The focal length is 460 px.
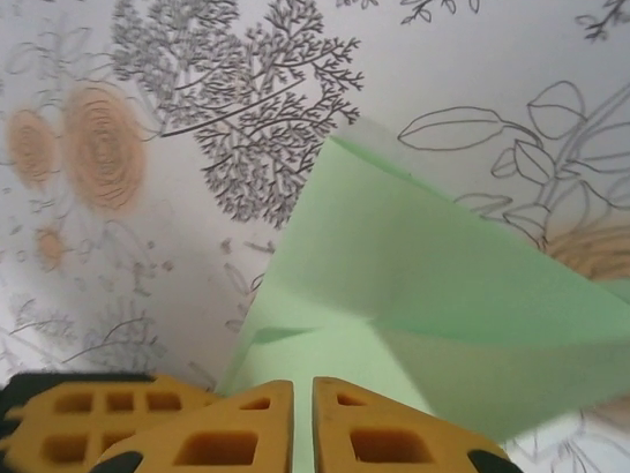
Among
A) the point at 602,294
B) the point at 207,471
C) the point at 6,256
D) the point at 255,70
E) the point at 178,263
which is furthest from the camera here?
the point at 6,256

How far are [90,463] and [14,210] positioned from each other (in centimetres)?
12.4

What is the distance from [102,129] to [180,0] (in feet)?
0.165

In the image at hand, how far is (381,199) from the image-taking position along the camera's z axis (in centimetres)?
10.0

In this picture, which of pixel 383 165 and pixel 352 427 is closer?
pixel 352 427

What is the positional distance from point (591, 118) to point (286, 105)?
0.063 m

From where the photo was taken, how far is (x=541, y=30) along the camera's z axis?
0.263 ft

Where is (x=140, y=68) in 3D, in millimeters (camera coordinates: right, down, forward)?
(-51, -49, 129)

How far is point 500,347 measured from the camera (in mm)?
94

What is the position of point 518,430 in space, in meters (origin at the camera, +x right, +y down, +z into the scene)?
(0.043, 0.041, 0.097)

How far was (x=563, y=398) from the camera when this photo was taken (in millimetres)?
91

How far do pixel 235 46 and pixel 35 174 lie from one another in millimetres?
105

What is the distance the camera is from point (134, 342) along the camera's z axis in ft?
0.522

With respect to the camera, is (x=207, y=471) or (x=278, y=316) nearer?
(x=207, y=471)

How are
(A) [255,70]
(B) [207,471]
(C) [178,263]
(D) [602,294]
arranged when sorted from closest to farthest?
1. (B) [207,471]
2. (D) [602,294]
3. (A) [255,70]
4. (C) [178,263]

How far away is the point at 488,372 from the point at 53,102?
15.7 centimetres

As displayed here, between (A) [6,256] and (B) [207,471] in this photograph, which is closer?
(B) [207,471]

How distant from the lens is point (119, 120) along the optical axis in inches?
5.43

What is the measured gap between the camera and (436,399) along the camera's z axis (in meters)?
0.102

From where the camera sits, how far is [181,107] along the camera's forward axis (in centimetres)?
12.4

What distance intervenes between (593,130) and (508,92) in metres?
0.016

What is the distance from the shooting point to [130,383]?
0.438ft

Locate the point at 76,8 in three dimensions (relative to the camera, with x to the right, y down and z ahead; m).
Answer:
(-0.073, -0.070, 0.136)
